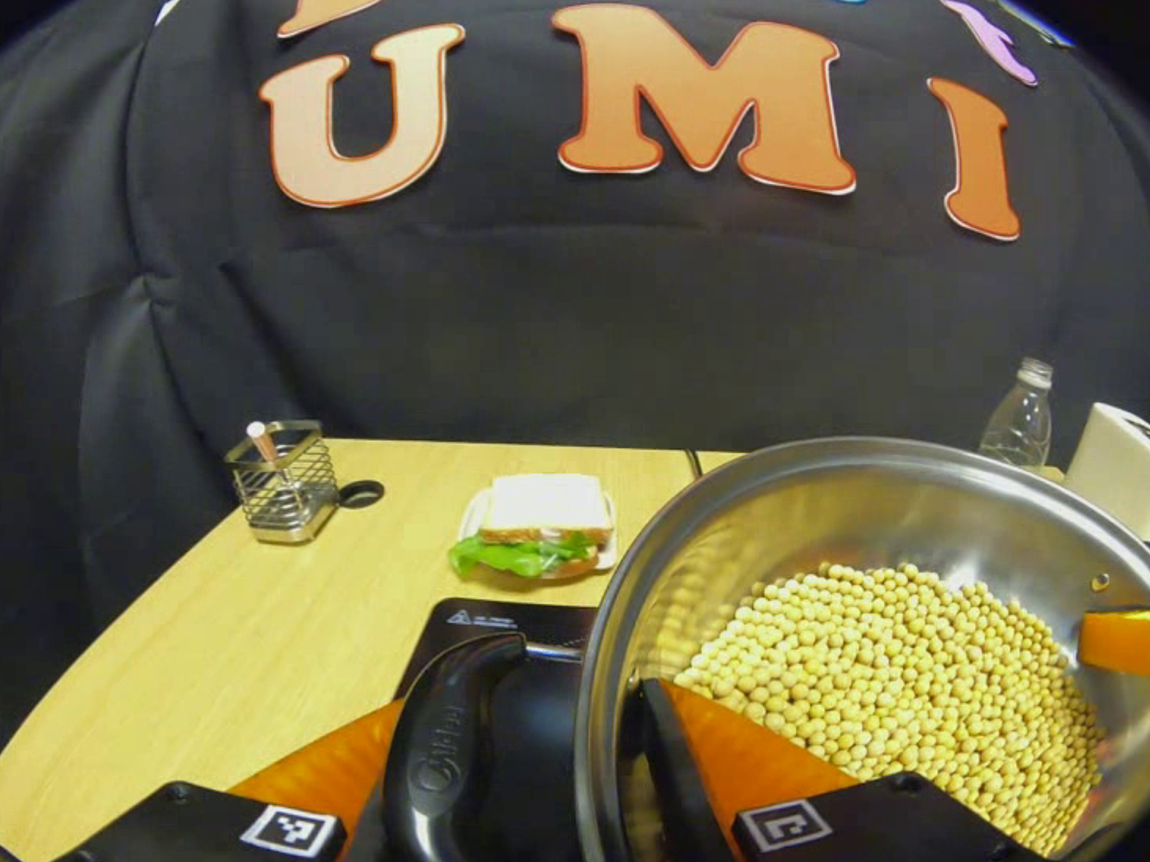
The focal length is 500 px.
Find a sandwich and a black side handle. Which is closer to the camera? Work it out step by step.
Sandwich: pixel (548, 521), depth ≈ 40.8 cm
Black side handle: pixel (436, 769), depth ≈ 8.1 cm
Comparison: 8.1 < 40.8
Closer to the camera: black side handle
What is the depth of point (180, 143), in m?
0.491
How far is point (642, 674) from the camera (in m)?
0.138
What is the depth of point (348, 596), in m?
0.390
